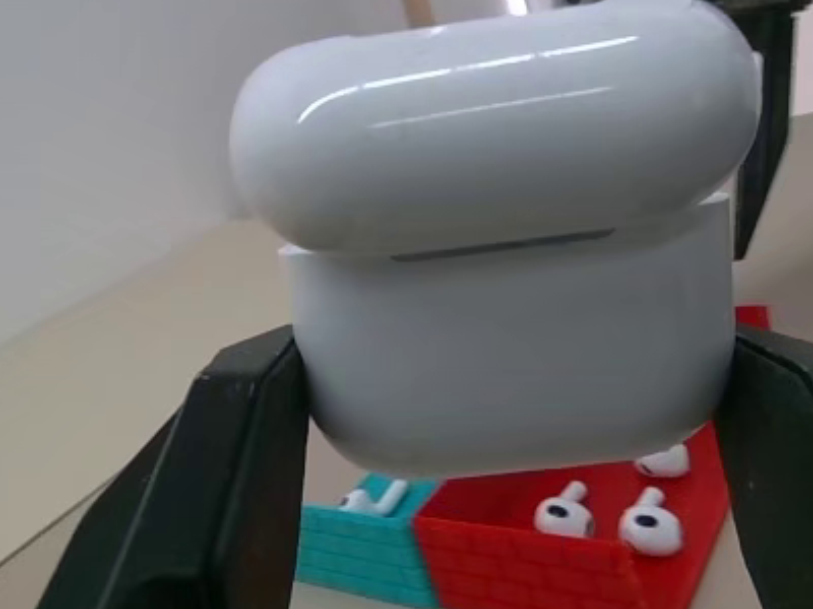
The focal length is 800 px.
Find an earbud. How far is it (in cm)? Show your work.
Position in the image: (649, 528)
Edges: (630, 506), (678, 549)
Apparent size = √((678 - 630)² + (549 - 506)²) = 64 px
Actual size ≈ 1.8 cm
Depth = focal length × actual size / apparent size = 800 × 1.8 / 64 = 22.5 cm
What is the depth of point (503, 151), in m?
0.071
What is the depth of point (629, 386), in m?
0.086
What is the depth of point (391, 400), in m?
0.087
